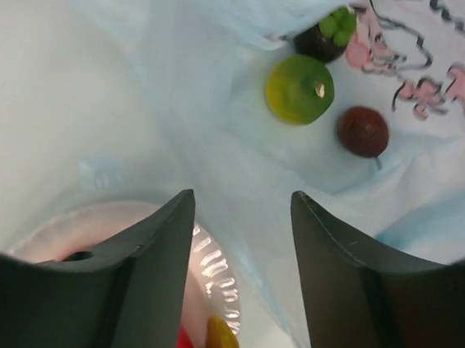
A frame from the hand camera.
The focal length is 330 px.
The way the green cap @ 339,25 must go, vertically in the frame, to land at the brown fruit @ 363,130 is down.
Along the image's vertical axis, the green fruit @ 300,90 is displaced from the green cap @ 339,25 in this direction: down.
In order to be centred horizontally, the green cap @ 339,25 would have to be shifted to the left.
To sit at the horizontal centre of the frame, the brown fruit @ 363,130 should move left.
